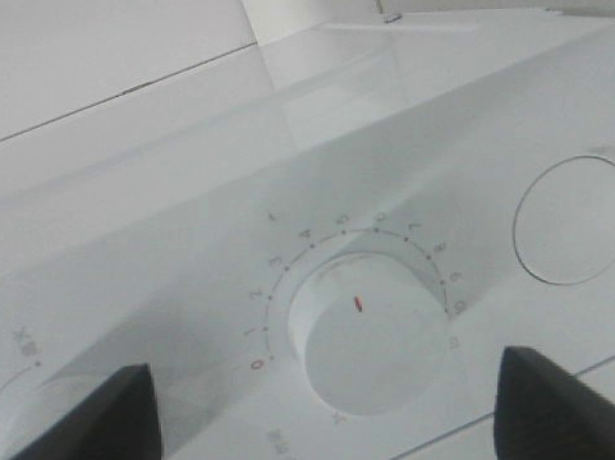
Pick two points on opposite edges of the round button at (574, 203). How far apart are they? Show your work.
Physical span ≈ 3.4 cm
Endpoints: (574, 159), (574, 283)
Apparent span = 283 - 159 = 124 px
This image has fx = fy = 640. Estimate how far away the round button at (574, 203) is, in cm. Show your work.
Distance from the camera = focal length × physical span / apparent span = 640 × 3.4 / 124 = 17.5 cm
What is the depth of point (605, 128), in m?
0.164
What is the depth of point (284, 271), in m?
0.156
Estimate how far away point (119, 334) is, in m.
0.153
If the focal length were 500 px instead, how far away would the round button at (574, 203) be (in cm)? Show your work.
Distance from the camera = focal length × physical span / apparent span = 500 × 3.4 / 124 = 13.7 cm
